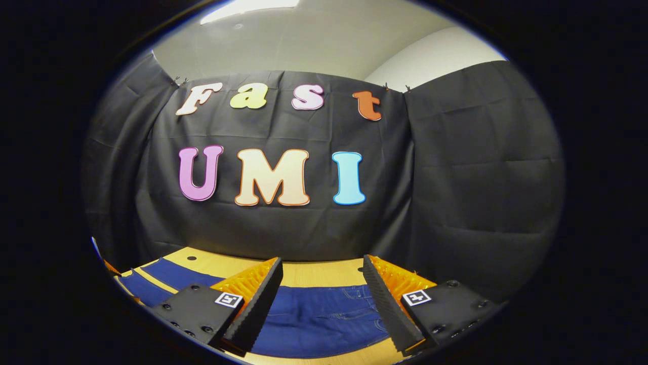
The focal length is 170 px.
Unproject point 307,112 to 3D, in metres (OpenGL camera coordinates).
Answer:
(-0.094, 0.460, -0.793)

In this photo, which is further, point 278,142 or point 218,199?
point 278,142

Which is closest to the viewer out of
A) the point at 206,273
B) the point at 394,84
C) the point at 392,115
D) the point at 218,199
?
the point at 206,273

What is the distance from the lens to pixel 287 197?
27.69 inches

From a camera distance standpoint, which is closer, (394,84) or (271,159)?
(271,159)

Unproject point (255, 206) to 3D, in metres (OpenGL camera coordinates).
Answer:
(-0.308, -0.100, -0.667)

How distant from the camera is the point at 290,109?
2.528ft

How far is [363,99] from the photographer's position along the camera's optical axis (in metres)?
0.903

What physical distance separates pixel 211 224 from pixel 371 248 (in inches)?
33.30

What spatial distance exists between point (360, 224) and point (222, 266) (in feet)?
2.335

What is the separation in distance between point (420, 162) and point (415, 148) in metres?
0.122

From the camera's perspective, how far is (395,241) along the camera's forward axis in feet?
2.757

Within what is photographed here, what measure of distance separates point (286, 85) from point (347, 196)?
2.628 ft

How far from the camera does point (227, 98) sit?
64.5 centimetres

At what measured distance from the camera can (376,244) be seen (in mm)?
827

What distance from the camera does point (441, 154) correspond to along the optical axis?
755 mm

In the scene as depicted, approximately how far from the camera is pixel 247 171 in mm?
673

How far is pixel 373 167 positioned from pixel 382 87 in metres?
0.810

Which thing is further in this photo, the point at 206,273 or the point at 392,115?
the point at 392,115

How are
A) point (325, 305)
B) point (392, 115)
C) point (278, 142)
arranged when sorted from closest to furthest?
1. point (325, 305)
2. point (278, 142)
3. point (392, 115)

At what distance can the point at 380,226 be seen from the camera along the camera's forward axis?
82.9 cm

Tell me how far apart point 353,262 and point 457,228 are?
1.966 feet

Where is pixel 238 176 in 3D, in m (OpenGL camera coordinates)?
(-0.397, 0.055, -0.665)
